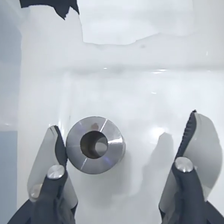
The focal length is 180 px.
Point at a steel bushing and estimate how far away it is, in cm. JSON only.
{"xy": [94, 149], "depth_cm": 12.3}
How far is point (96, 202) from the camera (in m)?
0.157
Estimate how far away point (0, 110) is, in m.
0.100
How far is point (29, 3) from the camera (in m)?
0.102
